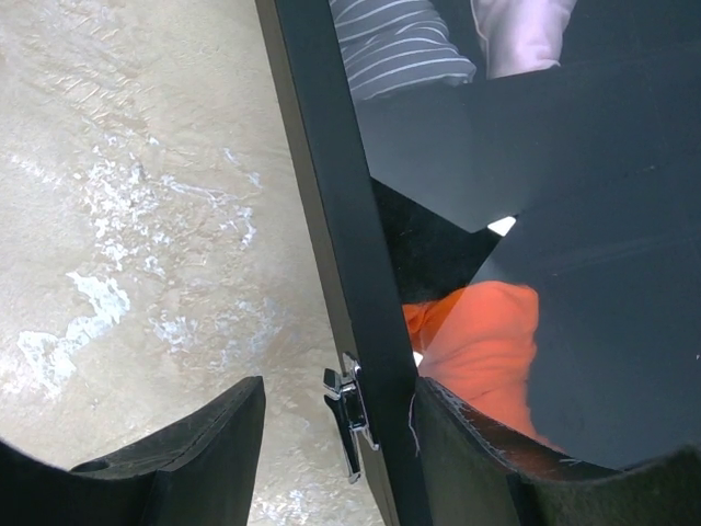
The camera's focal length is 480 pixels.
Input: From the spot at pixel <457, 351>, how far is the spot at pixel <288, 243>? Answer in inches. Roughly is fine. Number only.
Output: 4
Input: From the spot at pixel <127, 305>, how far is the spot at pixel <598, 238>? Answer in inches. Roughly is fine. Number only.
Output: 9
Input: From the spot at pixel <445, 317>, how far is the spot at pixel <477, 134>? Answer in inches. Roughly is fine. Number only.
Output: 3
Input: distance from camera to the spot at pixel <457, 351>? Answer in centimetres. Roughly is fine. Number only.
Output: 20
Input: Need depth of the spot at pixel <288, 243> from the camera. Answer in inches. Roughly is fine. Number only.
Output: 10
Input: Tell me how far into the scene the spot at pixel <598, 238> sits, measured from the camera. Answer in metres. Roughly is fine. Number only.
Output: 0.24
